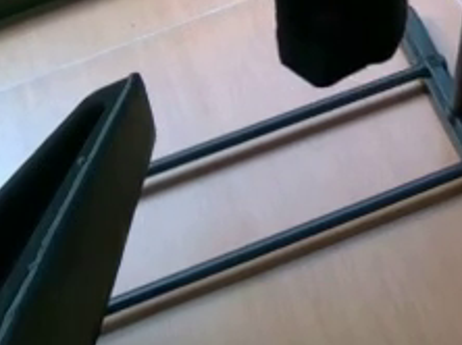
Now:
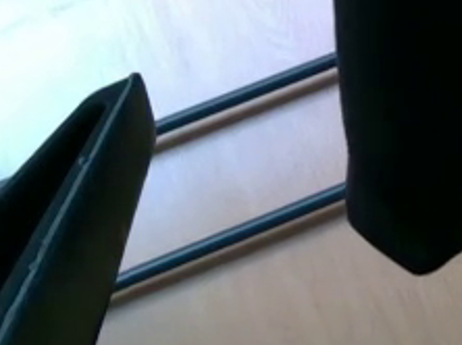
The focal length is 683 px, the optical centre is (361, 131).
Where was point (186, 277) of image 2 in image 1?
[198, 295]
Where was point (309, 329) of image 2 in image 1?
[312, 343]
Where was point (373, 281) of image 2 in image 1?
[373, 299]
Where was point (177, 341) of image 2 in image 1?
out of view
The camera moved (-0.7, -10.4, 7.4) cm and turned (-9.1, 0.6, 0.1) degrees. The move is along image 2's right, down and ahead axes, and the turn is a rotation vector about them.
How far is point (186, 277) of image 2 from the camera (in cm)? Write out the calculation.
In image 1: (198, 295)
Lens distortion: small
With the camera's turn undone = (198, 295) rotated by (9.1, -0.6, -0.1) degrees = (195, 184)
Parallax in y = 184 - 277 = -93 px
Pixels from centre = 184 - 131 = 53 px
Depth = (focal length × move down - pixels from centre × move ahead) / parallax = (683 × (-10.4) - 53 × 7.4) / (-93) = (-7103.2 - 392.2) / (-93) = -7495.4 / (-93) = 80.6 cm
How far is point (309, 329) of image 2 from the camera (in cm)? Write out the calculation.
In image 1: (312, 343)
Lens distortion: small
With the camera's turn undone = (312, 343) rotated by (9.1, -0.6, -0.1) degrees = (307, 229)
Parallax in y = 229 - 329 = -100 px
Pixels from centre = 229 - 131 = 98 px
Depth = (focal length × move down - pixels from centre × move ahead) / parallax = (683 × (-10.4) - 98 × 7.4) / (-100) = (-7103.2 - 725.2) / (-100) = -7828.4 / (-100) = 78.3 cm
